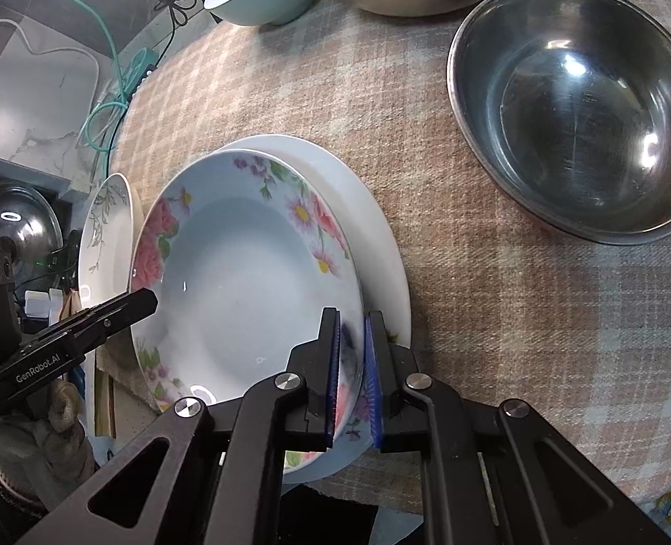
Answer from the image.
Find the depth of the floral plate near column 236, row 273. Roughly is fine.
0.19 m
Could you figure out which of the surface at column 368, row 475 and the steel bowl near column 584, row 112 is farther away?
the surface at column 368, row 475
What is the depth value of the white plate near column 376, row 231? Roughly is fine.
0.13 m
